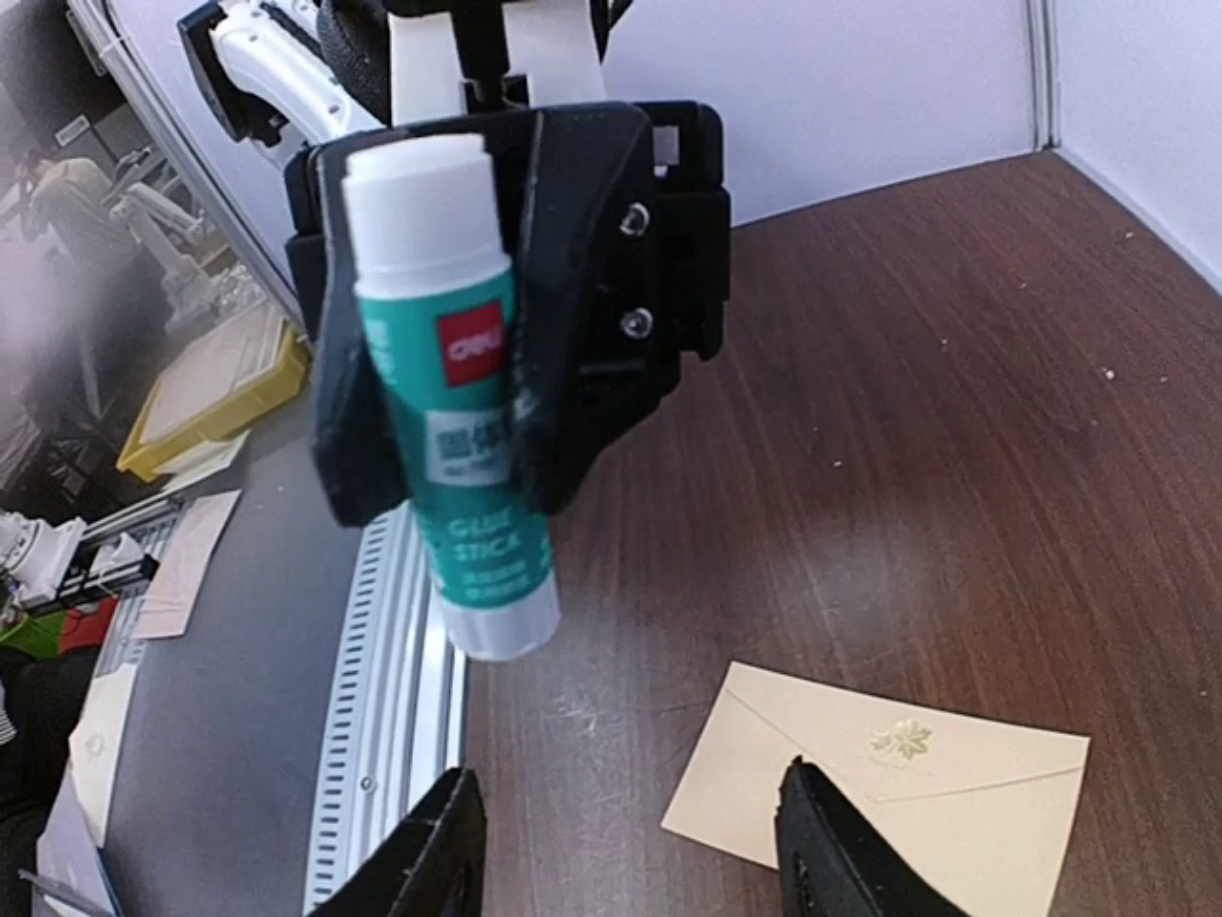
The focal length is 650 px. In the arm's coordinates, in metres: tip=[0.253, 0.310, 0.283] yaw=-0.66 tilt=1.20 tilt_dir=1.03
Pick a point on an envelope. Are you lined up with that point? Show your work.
Envelope: pixel (974, 797)
Going straight down, the gripper lands at: (789, 898)
Gap right in the image ~ 0.105 m
Gap up in the image ~ 0.035 m
Image right, in the arm's axes = (cos(yaw), sin(yaw)) = (cos(-0.66), sin(-0.66)) = (0.790, -0.613)
Image up, in the arm's axes = (-sin(yaw), cos(yaw)) = (0.613, 0.790)
Move = gap right * image right + gap up * image up = 0.105 * (0.790, -0.613) + 0.035 * (0.613, 0.790) = (0.104, -0.037) m
Target = tip + move = (0.253, 0.310) + (0.104, -0.037) = (0.357, 0.273) m
Distance to move = sqrt(0.104**2 + (-0.037)**2) = 0.110 m
Lined up (within 0.02 m)? 0.110 >= 0.02, so no
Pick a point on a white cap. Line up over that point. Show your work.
White cap: pixel (422, 191)
Going straight down, the gripper lands at: (789, 898)
Gap right in the image ~ 0.004 m
Gap up in the image ~ 0.039 m
Image right, in the arm's axes = (cos(yaw), sin(yaw)) = (cos(-0.66), sin(-0.66)) = (0.790, -0.613)
Image up, in the arm's axes = (-sin(yaw), cos(yaw)) = (0.613, 0.790)
Move = gap right * image right + gap up * image up = 0.004 * (0.790, -0.613) + 0.039 * (0.613, 0.790) = (0.027, 0.028) m
Target = tip + move = (0.253, 0.310) + (0.027, 0.028) = (0.280, 0.338) m
Distance to move = sqrt(0.027**2 + 0.028**2) = 0.039 m
Lined up already (within 0.02 m)? 0.039 >= 0.02, so no
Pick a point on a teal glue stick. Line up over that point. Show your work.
Teal glue stick: pixel (434, 277)
Going straight down, the gripper lands at: (789, 898)
Gap right in the image ~ 0.001 m
Gap up in the image ~ 0.036 m
Image right, in the arm's axes = (cos(yaw), sin(yaw)) = (cos(-0.66), sin(-0.66)) = (0.790, -0.613)
Image up, in the arm's axes = (-sin(yaw), cos(yaw)) = (0.613, 0.790)
Move = gap right * image right + gap up * image up = 0.001 * (0.790, -0.613) + 0.036 * (0.613, 0.790) = (0.023, 0.028) m
Target = tip + move = (0.253, 0.310) + (0.023, 0.028) = (0.276, 0.338) m
Distance to move = sqrt(0.023**2 + 0.028**2) = 0.036 m
Lined up already (within 0.02 m)? 0.036 >= 0.02, so no
